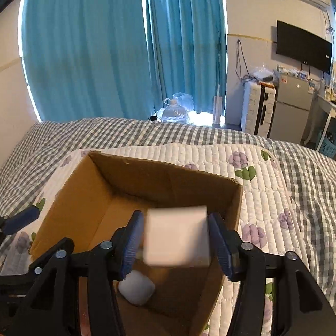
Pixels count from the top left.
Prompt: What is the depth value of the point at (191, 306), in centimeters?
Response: Estimated at 15.3 cm.

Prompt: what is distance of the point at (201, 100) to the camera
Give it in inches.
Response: Roughly 74.4 in from the viewpoint.

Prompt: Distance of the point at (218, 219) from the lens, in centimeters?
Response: 10.2 cm.

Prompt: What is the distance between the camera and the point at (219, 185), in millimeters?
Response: Somewhere near 173 mm.

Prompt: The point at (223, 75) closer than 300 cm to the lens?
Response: Yes

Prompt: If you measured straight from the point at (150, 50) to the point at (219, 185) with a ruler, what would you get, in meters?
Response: Approximately 2.049 m.

